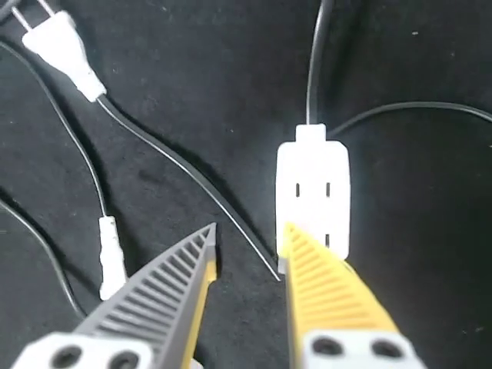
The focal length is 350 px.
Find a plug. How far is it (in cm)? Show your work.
Location: (313, 165)
Edges: (276, 198), (350, 198)
Apparent size = 350 − 276 = 74 px
Real size ≈ 2.8 cm
Distance from the camera = focal length × real size / apparent size = 350 × 2.8 / 74 = 13.2 cm
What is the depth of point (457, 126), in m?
0.15
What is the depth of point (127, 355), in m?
0.07
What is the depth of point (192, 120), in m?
0.17
